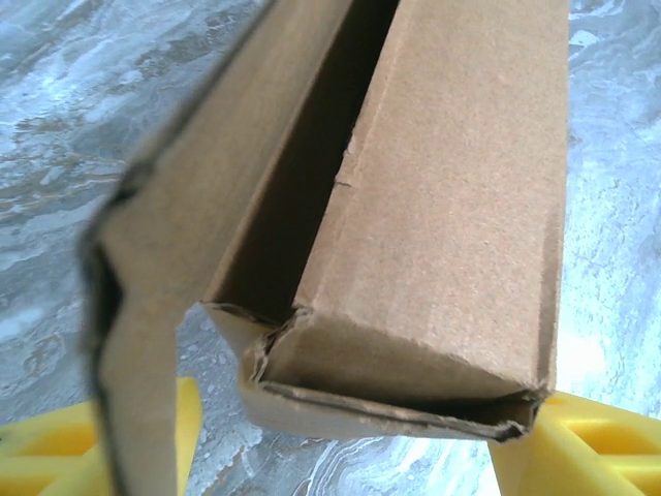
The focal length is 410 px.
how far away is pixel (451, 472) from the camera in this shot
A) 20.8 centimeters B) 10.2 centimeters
A)
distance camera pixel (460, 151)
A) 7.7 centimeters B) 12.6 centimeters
A)
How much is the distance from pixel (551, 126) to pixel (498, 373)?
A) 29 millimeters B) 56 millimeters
B)
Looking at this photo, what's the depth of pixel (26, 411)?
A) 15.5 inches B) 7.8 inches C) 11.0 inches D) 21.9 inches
B)
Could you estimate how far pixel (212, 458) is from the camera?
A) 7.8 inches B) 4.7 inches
A)
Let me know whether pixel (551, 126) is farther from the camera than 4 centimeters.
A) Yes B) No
A)
